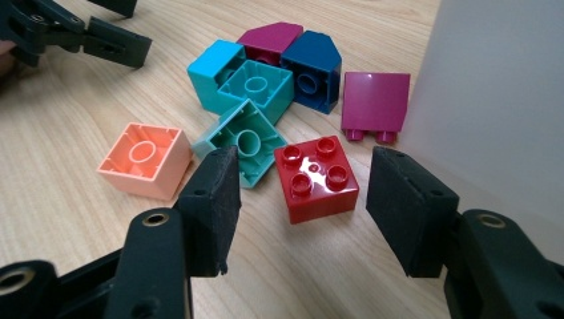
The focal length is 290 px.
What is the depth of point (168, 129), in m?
0.146
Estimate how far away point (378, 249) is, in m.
0.125
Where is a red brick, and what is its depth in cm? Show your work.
Location: (317, 178)
Edge pixels: (309, 141), (327, 216)
Span in pixels = √((327 − 309)² + (216 − 141)²) = 77 px
Real span ≈ 3.6 cm
Distance from the camera = focal length × real span ÷ span in pixels = 290 × 3.6 ÷ 77 = 13.6 cm
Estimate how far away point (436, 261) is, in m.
0.074
